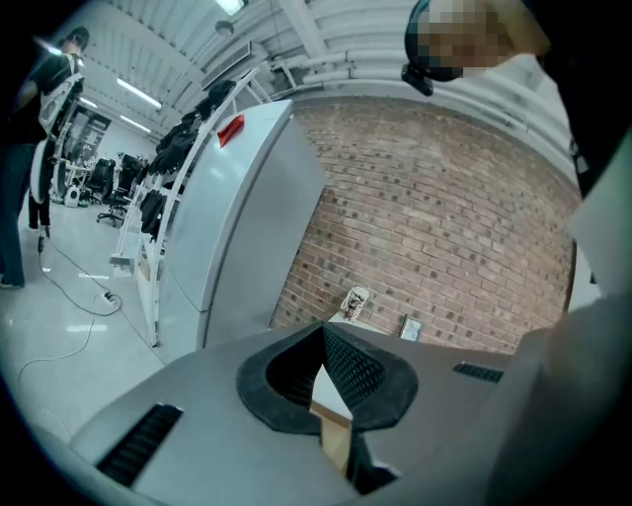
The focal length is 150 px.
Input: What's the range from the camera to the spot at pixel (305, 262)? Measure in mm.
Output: Roughly 952 millimetres.
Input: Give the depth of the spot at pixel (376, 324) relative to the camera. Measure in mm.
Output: Estimated at 752 millimetres.
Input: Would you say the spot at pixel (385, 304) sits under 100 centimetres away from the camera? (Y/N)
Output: Y
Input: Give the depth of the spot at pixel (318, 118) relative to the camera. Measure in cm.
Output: Close to 109.0 centimetres.
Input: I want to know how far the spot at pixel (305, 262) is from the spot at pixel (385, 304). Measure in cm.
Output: ~54.1 centimetres
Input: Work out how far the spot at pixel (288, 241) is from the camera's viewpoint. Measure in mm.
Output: It's 785 millimetres away.
